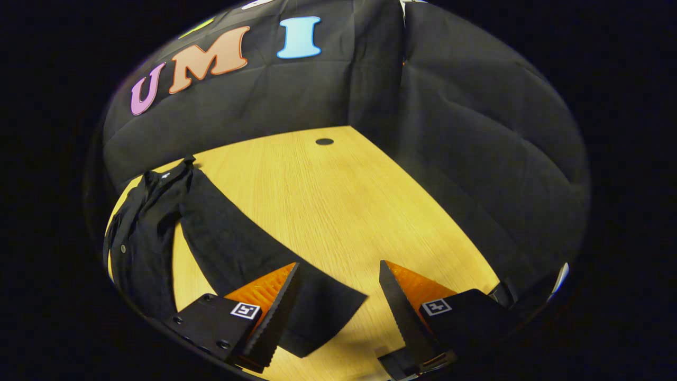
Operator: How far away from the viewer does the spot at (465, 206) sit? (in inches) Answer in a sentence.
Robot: The spot at (465, 206) sits 23.3 inches from the camera.
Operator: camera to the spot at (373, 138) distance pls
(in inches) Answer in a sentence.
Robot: From the viewpoint of this photo, the spot at (373, 138) is 29.4 inches away.
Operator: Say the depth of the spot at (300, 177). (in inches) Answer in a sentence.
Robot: The spot at (300, 177) appears at a camera distance of 13.1 inches.
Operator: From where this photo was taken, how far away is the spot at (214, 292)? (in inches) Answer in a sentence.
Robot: The camera depth at the spot at (214, 292) is 5.9 inches.
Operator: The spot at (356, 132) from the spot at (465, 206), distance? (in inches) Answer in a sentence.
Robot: distance from the spot at (356, 132) to the spot at (465, 206) is roughly 22.1 inches
